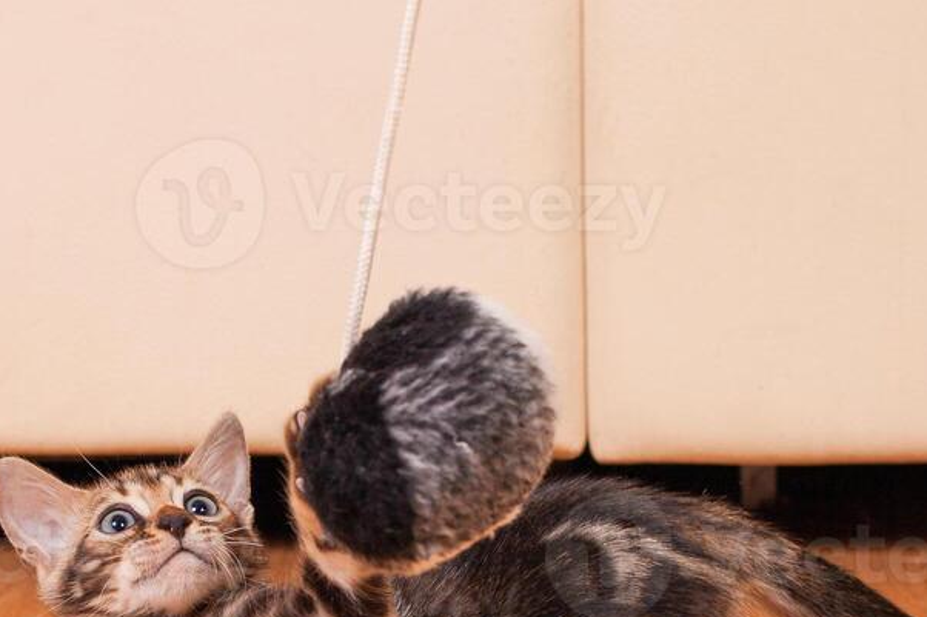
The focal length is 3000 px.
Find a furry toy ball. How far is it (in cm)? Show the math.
Position in the image: (427, 433)
Edge pixels: (341, 545), (508, 322)
Size in the image = sqrt((508 - 341)**2 + (545 - 322)**2) = 279 px
Physical size ~ 7.3 cm
Depth = focal length * physical size / size in the image = 3000 * 7.3 / 279 = 78.5 cm
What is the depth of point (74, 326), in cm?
120.5
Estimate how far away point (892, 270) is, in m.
1.16
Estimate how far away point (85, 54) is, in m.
1.18
